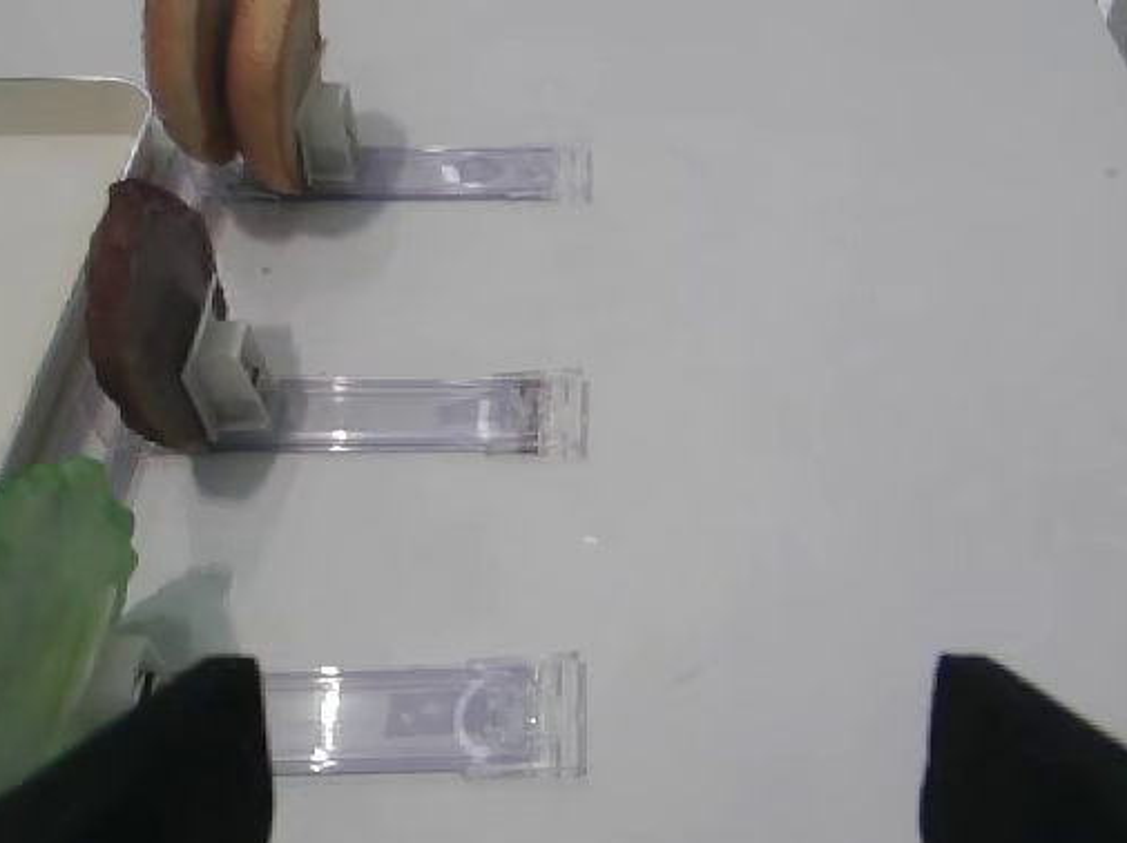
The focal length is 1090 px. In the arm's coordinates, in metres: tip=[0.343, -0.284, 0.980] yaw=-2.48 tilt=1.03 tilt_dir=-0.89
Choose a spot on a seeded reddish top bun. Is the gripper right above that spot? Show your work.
Seeded reddish top bun: pixel (184, 32)
Spot straight below the gripper: below the image
Gap right in the image ≈ -0.156 m
Gap up in the image ≈ 0.335 m
Image right, in the arm's axes = (cos(yaw), sin(yaw)) = (cos(-2.48), sin(-2.48)) = (-0.789, -0.614)
Image up, in the arm's axes = (-sin(yaw), cos(yaw)) = (0.614, -0.789)
Move = gap right × image right + gap up × image up = -0.156 × (-0.789, -0.614) + 0.335 × (0.614, -0.789) = (0.329, -0.169) m
New position = tip + move = (0.343, -0.284) + (0.329, -0.169) = (0.672, -0.453) m
Length of the move = √(0.329² + (-0.169)²) = 0.370 m
Lined up (within 0.02 m)? 0.370 ≥ 0.02, so no
